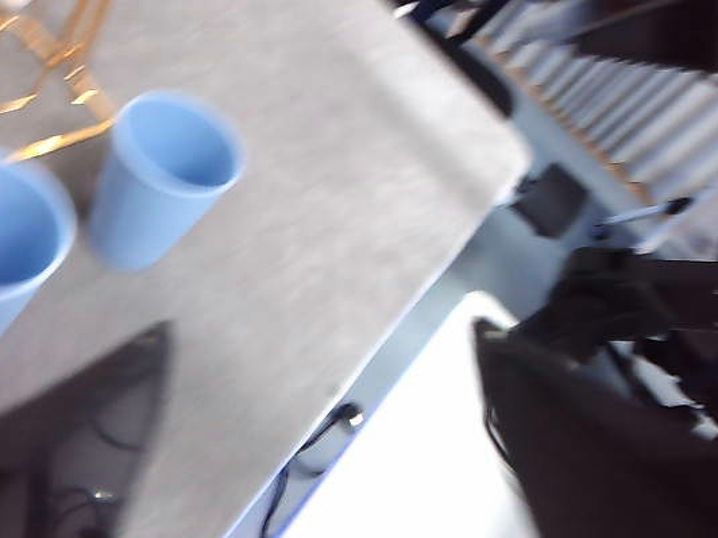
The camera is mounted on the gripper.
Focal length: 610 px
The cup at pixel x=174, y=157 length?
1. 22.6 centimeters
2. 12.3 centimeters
2.
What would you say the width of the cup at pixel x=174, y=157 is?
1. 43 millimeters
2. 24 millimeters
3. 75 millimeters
3.
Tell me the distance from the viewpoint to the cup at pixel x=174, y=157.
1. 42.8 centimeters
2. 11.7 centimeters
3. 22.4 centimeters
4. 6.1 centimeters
1.
